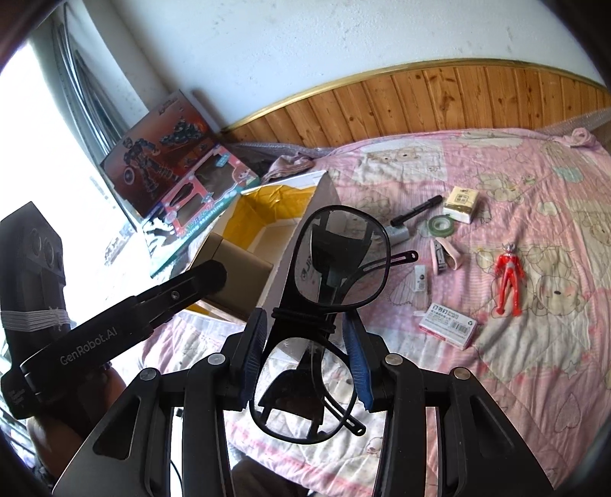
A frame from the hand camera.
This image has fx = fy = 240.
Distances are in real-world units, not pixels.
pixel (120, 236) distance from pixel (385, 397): 565.3 cm
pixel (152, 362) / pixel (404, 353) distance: 54.4 cm
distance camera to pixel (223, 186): 72.7 cm
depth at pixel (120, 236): 403.3 cm
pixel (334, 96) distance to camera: 59.2 cm
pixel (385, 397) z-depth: 6.0 cm
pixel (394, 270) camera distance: 34.6 cm
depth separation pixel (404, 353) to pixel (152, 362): 18.6 cm
